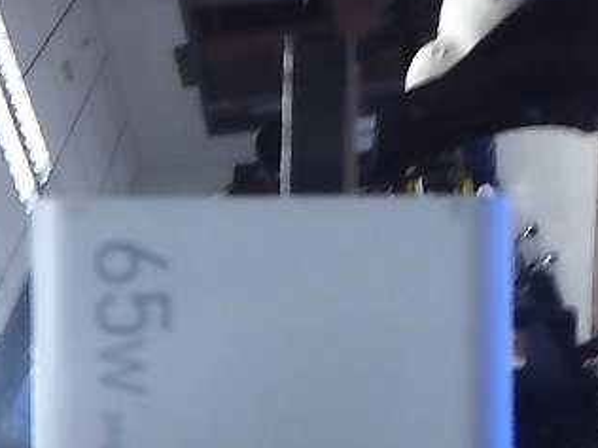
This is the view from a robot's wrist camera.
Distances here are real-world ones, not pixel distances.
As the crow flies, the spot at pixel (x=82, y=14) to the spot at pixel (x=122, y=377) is 185.9 inches.
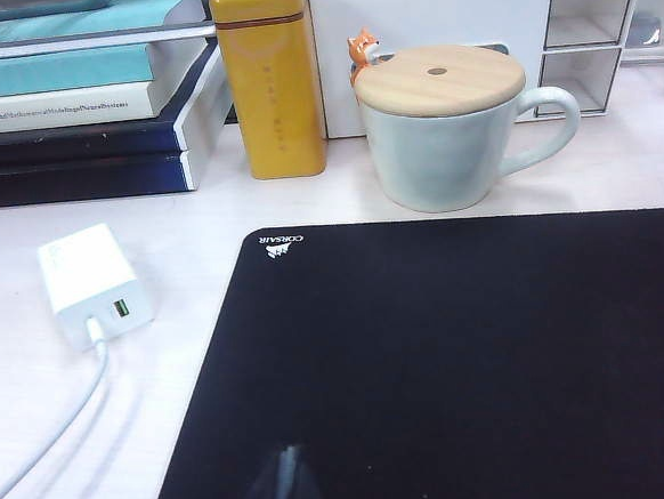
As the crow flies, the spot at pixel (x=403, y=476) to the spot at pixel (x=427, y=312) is 3.6 inches.
